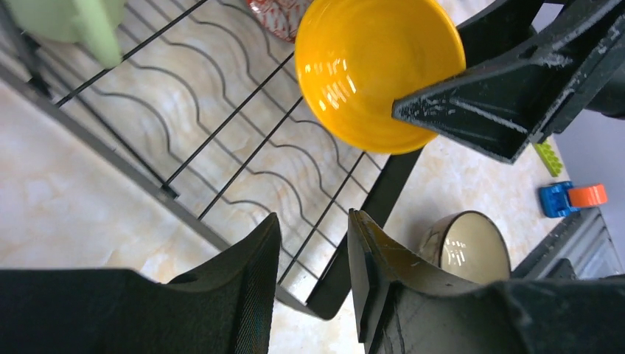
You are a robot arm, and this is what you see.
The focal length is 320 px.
> Need to know how much deeper pixel (312, 127) is than pixel (342, 279). Don't use digits.
Fifty-four millimetres
> Tell me the distance from the camera to pixel (43, 113). Don't use digits.
Two hundred thirty-six millimetres
> how far away is pixel (278, 322) from pixel (342, 279)
Don't use digits.
Seventy-seven millimetres
> Pixel (331, 337) — depth? Don't use digits.
Three hundred twenty-two millimetres
> I want the one farther from the camera, pixel (275, 181) or pixel (593, 43).
Pixel (275, 181)
> Camera-to-pixel (278, 322) range? Don't use digits.
Two hundred ninety-eight millimetres
